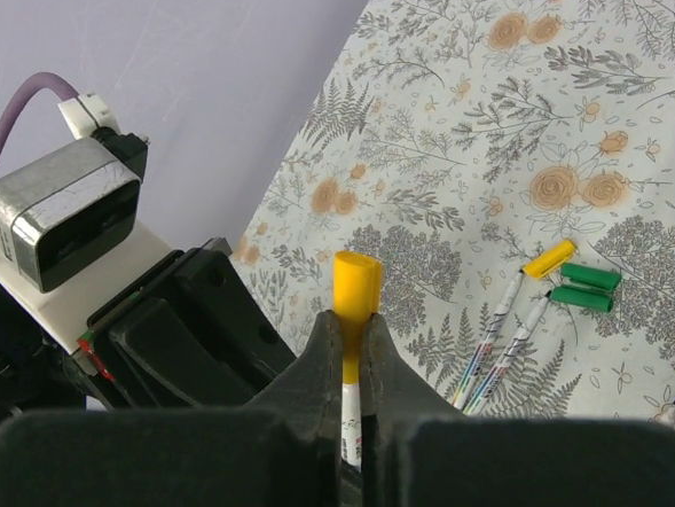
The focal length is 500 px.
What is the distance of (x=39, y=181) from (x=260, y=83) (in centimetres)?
56.2

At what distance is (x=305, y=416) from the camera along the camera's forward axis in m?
0.075

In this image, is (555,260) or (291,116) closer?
(555,260)

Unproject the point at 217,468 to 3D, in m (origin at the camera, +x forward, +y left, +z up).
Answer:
(0.032, 0.008, -0.014)

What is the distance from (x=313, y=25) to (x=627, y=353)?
0.569 m

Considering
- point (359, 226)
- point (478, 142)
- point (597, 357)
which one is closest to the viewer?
point (597, 357)

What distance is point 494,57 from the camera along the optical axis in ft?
1.595

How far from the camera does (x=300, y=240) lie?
24.25 inches

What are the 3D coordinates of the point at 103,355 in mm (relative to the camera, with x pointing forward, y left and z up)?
(182, 84, -37)

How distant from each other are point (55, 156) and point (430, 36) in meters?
0.487

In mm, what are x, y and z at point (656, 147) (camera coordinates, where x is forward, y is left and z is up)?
(357, -235, 78)

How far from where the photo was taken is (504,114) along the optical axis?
459mm

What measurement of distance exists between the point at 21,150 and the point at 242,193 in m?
0.274

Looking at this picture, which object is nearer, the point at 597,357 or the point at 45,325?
the point at 45,325

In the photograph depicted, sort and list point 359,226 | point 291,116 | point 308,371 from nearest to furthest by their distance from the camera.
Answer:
point 308,371
point 359,226
point 291,116

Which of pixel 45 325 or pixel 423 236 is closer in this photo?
pixel 45 325

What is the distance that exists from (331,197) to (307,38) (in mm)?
249

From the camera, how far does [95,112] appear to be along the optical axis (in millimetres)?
194

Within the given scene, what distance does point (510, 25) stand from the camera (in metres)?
0.483

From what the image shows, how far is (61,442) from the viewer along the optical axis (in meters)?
0.034

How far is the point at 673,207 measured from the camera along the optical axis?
337 mm

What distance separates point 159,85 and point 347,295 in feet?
1.863

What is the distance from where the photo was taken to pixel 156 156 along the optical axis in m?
0.647
